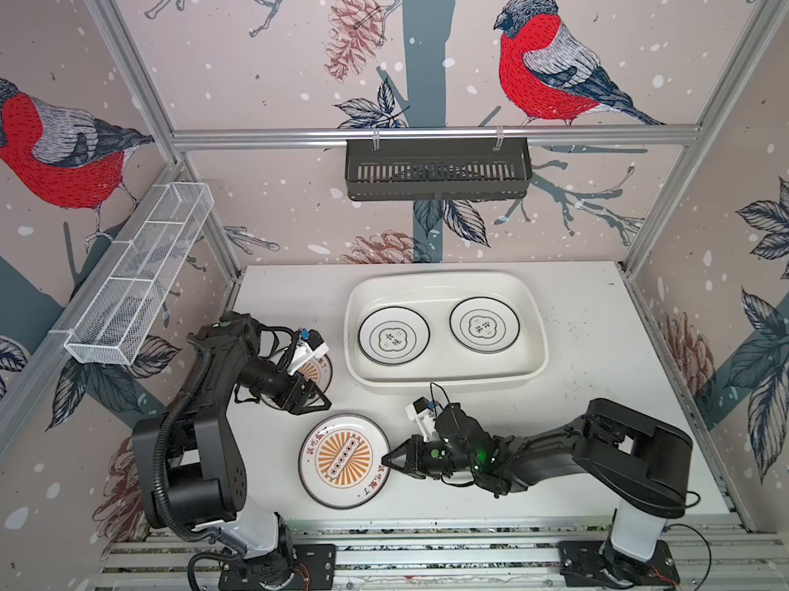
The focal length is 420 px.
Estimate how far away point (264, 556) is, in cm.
63.6
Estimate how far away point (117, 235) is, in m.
0.796
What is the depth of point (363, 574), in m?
0.745
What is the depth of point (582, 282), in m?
1.200
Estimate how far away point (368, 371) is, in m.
1.001
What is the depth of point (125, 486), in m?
0.816
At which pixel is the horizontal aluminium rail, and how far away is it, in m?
(99, 133), 0.770 m
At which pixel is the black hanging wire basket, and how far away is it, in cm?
(407, 169), 108.1 cm
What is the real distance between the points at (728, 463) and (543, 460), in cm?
61.9
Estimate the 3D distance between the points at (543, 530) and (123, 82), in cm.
121.0
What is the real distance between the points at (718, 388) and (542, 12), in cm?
86.3
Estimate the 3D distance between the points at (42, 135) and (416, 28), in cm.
67.1
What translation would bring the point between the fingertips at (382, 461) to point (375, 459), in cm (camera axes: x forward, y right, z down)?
0.6, -1.4, -0.1
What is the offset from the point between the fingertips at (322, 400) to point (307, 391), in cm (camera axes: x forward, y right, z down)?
-8.4, -1.0, -3.5
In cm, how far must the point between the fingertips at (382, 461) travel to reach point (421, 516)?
12.9
